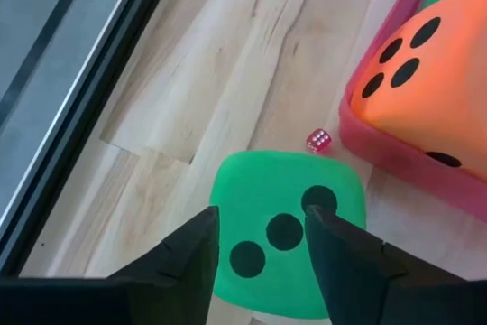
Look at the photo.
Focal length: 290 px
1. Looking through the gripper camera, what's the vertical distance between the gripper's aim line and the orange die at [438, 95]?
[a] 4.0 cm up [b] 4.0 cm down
[a] 4.0 cm up
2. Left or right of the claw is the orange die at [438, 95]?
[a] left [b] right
[b] right
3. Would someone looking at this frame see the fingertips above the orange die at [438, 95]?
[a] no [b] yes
[a] no
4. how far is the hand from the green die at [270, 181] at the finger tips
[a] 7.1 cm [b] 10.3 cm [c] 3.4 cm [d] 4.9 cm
[c] 3.4 cm
